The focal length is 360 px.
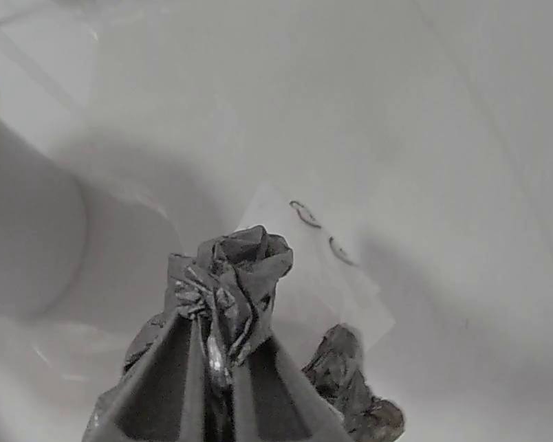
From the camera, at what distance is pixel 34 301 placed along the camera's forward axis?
30.2cm

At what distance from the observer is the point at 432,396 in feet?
0.936

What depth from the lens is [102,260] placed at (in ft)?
1.117

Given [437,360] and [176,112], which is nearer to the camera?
[437,360]

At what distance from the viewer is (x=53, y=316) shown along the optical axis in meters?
0.332

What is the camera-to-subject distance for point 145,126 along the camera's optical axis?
0.370 metres

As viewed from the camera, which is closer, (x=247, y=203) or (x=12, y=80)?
(x=247, y=203)

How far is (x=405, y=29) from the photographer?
0.359 meters

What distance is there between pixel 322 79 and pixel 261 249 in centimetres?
30.4

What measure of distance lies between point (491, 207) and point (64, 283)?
0.412 metres

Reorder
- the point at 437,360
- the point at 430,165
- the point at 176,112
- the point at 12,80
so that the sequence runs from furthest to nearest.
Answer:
the point at 12,80 > the point at 176,112 > the point at 430,165 > the point at 437,360

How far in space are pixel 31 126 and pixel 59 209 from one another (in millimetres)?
192

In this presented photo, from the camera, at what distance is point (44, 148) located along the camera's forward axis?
382 millimetres

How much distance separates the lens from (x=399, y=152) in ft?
1.091

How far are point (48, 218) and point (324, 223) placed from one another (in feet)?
0.811

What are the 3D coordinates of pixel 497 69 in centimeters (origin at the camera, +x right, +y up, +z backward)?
(24.6, 14.7, -33.6)

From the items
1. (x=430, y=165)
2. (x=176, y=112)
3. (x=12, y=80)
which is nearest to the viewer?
(x=430, y=165)

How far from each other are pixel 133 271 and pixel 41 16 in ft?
1.571

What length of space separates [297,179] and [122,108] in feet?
0.740

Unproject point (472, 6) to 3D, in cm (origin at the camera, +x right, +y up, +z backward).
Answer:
(24.8, 23.7, -35.6)

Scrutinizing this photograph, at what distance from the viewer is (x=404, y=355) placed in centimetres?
29.5

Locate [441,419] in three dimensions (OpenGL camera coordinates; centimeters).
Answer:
(13.7, -16.7, -28.0)

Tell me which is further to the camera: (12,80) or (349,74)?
(12,80)
